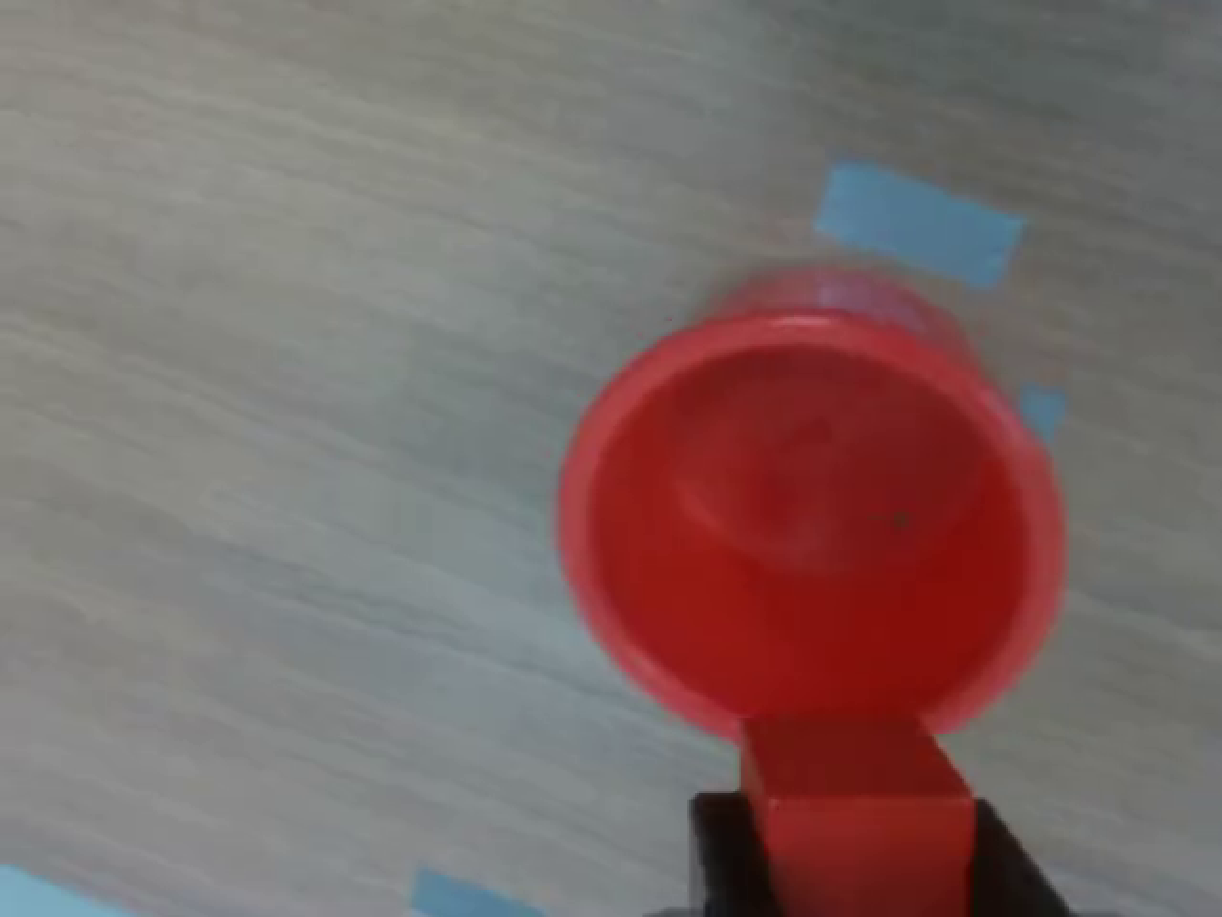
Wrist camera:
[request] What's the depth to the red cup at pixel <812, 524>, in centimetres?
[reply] That's 29.3 cm.
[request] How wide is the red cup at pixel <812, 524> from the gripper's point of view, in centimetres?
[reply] The red cup at pixel <812, 524>: about 9.4 cm.
